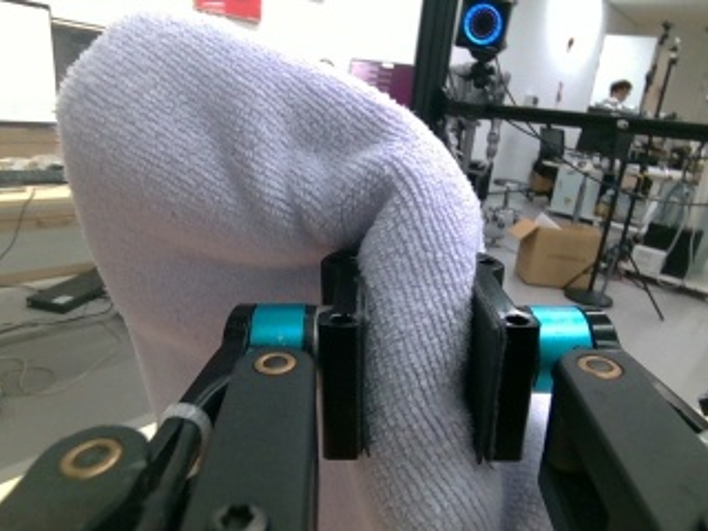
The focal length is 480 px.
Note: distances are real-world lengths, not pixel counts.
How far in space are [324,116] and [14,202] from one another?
4.834ft

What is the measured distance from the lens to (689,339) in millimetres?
2377

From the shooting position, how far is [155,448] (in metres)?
0.06

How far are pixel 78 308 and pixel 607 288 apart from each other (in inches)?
116.40

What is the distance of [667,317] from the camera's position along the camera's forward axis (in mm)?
2632

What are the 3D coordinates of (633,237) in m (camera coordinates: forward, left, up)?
(3.258, -1.925, 0.191)

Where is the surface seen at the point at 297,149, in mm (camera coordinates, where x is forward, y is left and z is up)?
(94, 11, 23)

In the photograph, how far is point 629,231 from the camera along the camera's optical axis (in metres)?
3.28

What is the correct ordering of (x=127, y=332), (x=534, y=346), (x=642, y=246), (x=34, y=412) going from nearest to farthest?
1. (x=534, y=346)
2. (x=34, y=412)
3. (x=127, y=332)
4. (x=642, y=246)

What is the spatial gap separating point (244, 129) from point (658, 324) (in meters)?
2.96

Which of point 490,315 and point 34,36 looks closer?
point 490,315

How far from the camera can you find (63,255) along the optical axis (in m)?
1.80

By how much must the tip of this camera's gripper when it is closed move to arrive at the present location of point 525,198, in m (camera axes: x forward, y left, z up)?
(4.603, -1.683, 0.675)

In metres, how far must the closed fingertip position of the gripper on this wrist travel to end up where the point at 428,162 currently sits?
0.04

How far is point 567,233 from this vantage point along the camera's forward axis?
2884mm

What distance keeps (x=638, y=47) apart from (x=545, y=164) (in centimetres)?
116.9

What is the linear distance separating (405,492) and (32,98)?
1.84 metres

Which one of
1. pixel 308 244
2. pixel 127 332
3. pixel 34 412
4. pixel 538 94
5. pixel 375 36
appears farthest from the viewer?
pixel 538 94

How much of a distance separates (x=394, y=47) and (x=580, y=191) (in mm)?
1908

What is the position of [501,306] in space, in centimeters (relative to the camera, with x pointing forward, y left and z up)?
(8.1, -2.5, -0.7)

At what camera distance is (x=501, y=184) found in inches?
182.09

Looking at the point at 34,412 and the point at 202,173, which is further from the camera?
the point at 34,412

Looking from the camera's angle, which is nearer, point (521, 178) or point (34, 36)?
point (34, 36)

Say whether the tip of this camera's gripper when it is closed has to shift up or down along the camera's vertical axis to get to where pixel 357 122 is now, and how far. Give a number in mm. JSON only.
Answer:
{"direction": "up", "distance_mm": 35}

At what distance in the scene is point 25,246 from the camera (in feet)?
5.62

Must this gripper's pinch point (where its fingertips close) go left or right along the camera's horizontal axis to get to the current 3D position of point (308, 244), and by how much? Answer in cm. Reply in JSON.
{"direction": "left", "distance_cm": 2.0}

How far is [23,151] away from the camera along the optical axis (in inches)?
72.52
